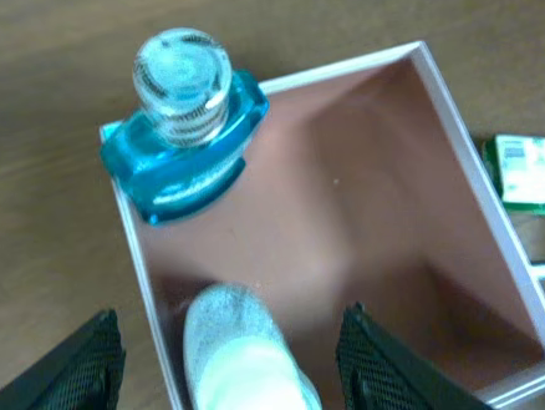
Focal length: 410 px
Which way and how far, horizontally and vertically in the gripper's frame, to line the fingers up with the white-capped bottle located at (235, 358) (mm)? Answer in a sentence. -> The sideways and vertical offset from the gripper's axis to the white-capped bottle located at (235, 358) is 2 millimeters right and 59 millimeters down.
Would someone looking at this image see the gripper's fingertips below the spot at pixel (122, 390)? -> No.
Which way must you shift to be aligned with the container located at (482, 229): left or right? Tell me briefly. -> Easy: right.
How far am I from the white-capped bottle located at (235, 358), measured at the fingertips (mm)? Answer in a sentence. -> I'd put it at 73 millimeters.
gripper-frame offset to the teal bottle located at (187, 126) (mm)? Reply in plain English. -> To get to the teal bottle located at (187, 126): 15 millimeters left, 29 millimeters up and 64 millimeters forward.
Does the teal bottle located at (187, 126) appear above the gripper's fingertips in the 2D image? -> Yes.
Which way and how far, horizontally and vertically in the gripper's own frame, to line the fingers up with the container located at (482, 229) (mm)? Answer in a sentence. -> In gripper coordinates, pointing the fingers straight at the container located at (482, 229) calls for a shift of 146 millimeters right and 54 millimeters down.
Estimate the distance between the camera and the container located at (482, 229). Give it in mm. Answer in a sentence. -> I'd estimate 235 millimeters.
